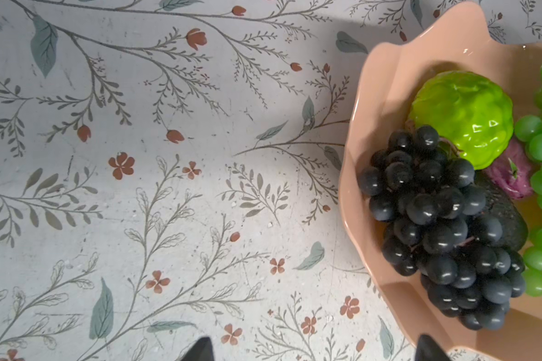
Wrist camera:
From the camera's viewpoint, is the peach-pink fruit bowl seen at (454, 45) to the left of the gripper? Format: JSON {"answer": false}
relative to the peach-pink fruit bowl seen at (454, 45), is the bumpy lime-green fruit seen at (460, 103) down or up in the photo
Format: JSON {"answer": "down"}
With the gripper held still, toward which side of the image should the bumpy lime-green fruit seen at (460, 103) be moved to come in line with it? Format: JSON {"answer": "left"}
